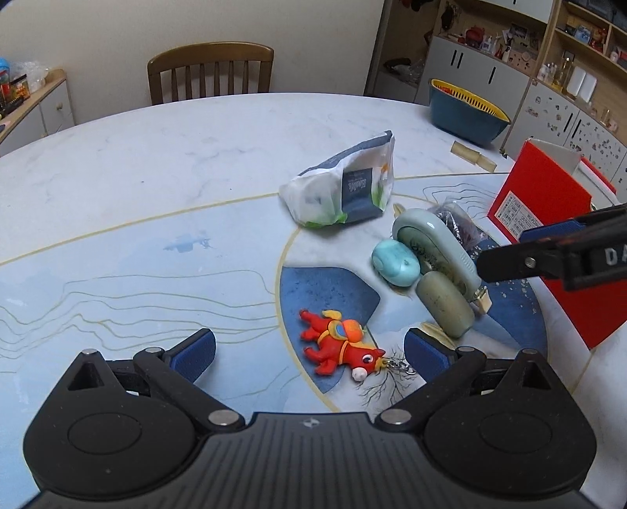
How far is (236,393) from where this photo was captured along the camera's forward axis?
0.148 meters

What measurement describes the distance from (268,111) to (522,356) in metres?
0.443

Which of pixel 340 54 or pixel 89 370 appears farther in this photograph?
pixel 340 54

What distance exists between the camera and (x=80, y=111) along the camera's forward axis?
73.9cm

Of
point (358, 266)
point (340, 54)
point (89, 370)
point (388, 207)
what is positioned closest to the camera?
point (89, 370)

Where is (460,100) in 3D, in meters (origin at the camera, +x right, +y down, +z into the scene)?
(0.260, -0.278, 0.405)

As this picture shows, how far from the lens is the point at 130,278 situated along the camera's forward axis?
0.185 meters

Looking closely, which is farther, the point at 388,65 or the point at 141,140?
the point at 388,65

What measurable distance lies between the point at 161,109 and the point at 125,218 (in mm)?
281

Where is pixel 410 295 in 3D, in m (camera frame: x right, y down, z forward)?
(0.075, 0.026, 0.211)

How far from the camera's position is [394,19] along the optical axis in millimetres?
2156

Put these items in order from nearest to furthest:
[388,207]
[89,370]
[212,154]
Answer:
[89,370]
[388,207]
[212,154]

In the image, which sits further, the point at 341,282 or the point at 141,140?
the point at 141,140

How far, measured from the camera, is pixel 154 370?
0.256 feet

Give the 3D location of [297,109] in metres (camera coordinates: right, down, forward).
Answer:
(-0.021, -0.244, 0.427)

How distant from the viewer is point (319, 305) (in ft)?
0.640

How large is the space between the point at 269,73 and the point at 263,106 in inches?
26.72

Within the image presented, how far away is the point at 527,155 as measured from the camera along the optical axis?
230 millimetres

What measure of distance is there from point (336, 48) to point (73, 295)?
132.1 cm

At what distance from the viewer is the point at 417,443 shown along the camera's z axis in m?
0.049

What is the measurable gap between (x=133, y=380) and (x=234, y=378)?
8.1 cm

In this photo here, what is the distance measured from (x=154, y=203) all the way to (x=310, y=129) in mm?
238

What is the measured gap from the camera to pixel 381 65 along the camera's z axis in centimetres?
258.2
